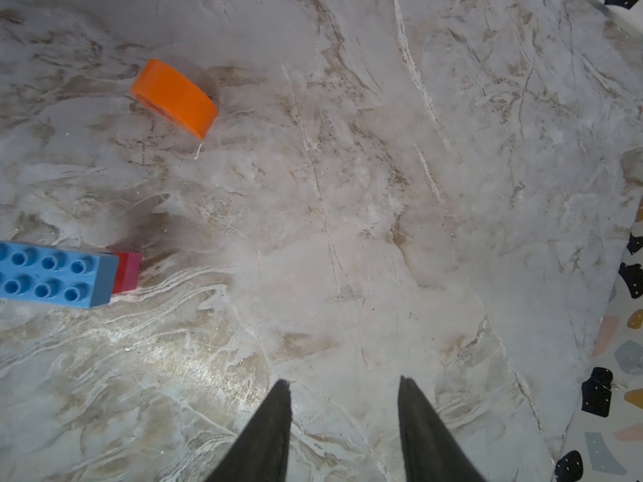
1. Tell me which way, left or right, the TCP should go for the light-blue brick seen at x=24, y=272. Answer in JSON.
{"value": "left"}
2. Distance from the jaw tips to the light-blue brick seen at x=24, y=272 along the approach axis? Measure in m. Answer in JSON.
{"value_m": 0.078}
